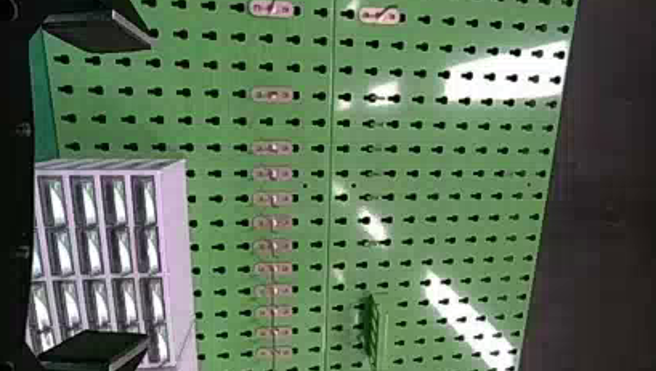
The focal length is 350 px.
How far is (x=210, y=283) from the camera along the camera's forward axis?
70.0cm

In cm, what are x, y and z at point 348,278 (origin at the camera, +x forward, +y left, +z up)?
(74.4, -4.5, -20.1)

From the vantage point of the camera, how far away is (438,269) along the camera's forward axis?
77.3cm

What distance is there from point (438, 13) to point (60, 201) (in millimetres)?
712

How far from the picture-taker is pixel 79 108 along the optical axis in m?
0.601

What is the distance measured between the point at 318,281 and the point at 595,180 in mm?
736

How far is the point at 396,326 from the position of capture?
0.785 meters

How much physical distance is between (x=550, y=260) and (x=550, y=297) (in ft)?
0.356

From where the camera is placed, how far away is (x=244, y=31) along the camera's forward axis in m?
0.618

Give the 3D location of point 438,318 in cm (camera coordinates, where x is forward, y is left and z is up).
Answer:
(79.8, -25.6, -30.9)

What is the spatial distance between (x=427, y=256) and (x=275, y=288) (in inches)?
13.29

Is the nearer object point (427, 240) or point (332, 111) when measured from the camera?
point (332, 111)

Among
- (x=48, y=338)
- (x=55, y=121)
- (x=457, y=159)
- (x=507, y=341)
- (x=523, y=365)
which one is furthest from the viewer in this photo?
(x=523, y=365)

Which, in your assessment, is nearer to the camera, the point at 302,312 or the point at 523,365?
the point at 302,312

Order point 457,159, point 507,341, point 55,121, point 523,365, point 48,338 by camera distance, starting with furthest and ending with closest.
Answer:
1. point 523,365
2. point 507,341
3. point 457,159
4. point 55,121
5. point 48,338

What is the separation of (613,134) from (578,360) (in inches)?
25.22

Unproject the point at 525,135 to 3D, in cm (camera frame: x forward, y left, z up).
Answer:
(74.1, -42.0, 10.6)

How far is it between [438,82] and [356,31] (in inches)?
7.48

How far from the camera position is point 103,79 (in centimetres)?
59.9

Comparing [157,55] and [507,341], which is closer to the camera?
[157,55]

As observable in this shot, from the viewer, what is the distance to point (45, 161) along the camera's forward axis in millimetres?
570

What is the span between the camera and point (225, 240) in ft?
2.253

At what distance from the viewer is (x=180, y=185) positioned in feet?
2.011
